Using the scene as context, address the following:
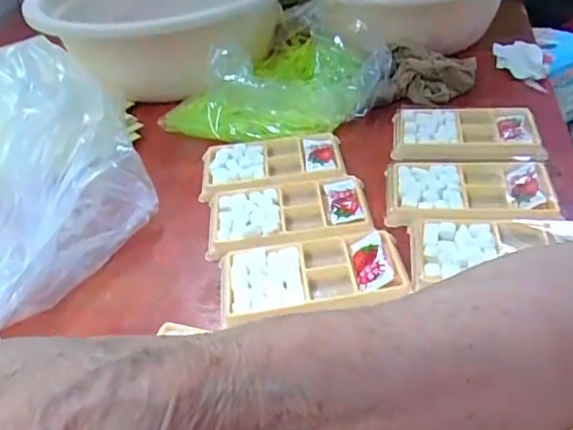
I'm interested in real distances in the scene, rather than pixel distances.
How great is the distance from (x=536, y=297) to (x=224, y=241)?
26.9 cm

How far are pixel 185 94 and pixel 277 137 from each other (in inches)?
5.06

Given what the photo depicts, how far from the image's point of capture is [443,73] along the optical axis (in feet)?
1.88

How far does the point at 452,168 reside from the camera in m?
0.47

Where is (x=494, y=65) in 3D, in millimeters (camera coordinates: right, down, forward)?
(245, -176, 637)

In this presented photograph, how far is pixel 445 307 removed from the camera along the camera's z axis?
0.20m

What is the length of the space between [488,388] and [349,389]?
5.9cm

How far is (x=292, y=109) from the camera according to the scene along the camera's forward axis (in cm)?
54.3

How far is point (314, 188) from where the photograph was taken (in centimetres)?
48.3

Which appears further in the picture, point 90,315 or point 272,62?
point 272,62

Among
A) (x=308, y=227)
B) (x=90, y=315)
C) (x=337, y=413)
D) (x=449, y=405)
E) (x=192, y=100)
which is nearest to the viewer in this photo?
(x=337, y=413)

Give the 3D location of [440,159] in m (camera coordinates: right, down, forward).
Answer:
(0.146, -0.053, 0.513)

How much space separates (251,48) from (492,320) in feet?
1.60

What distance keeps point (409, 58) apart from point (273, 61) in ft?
0.54

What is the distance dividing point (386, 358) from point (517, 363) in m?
0.05

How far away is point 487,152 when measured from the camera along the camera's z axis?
49.6 cm

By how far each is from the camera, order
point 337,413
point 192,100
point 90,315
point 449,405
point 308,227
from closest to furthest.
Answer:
point 337,413 → point 449,405 → point 90,315 → point 308,227 → point 192,100

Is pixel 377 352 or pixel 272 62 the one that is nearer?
pixel 377 352

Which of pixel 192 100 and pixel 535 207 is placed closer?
pixel 535 207

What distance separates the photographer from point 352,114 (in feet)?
1.87

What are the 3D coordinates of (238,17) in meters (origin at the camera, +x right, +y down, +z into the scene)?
(-0.052, -0.211, 0.579)

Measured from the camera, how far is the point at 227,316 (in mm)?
372

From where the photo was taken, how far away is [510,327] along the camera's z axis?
7.73 inches
